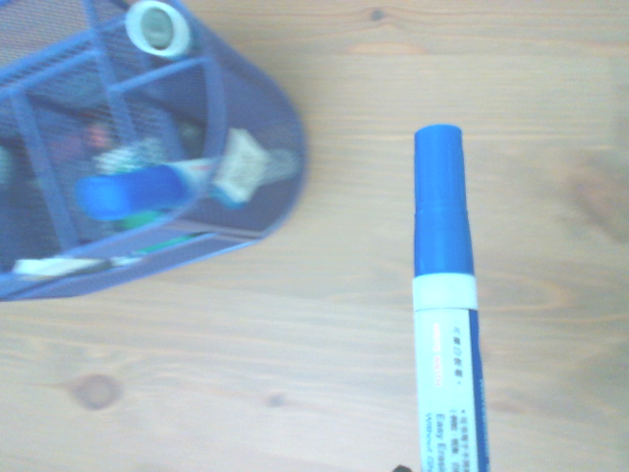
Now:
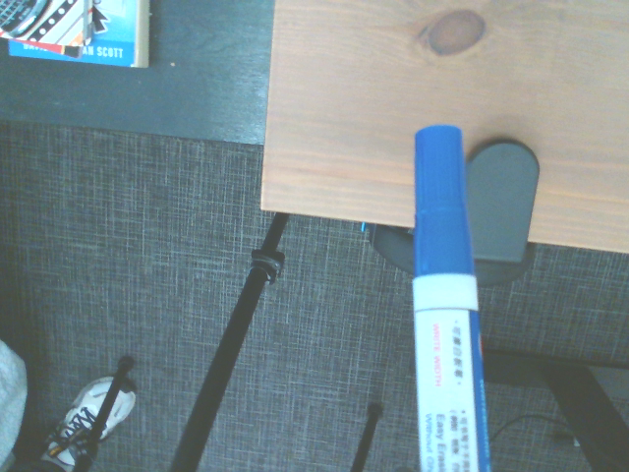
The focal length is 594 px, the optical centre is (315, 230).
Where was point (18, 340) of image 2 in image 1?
out of view
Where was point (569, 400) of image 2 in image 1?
out of view
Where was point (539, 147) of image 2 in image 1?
out of view
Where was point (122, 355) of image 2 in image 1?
out of view
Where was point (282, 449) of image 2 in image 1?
out of view
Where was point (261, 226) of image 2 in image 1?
out of view
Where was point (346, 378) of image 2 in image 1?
out of view
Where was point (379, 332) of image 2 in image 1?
out of view
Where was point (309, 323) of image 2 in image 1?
out of view
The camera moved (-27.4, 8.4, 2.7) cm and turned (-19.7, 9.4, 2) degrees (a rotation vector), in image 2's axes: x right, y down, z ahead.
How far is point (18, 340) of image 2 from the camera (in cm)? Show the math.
Same point in image 1: out of view, so can't triangulate
Depth by eye ≈ 137.5 cm
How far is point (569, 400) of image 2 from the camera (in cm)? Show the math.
Same point in image 1: out of view, so can't triangulate
Depth by eye ≈ 115.2 cm
